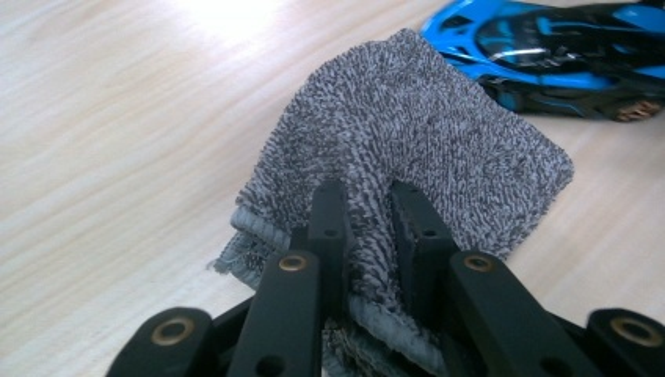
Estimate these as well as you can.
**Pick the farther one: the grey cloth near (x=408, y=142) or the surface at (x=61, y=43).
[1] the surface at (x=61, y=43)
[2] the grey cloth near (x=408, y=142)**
1

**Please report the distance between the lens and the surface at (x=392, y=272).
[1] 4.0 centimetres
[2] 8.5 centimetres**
2

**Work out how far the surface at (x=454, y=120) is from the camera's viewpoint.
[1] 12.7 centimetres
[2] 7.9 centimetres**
1

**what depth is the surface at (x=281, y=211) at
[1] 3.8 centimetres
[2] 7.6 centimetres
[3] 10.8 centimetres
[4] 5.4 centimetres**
3

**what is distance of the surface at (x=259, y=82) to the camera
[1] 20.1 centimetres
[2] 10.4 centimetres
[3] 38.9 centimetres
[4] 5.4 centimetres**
1

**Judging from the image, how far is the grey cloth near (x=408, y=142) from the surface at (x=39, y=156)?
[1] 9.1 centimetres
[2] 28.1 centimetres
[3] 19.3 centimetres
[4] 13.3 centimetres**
3

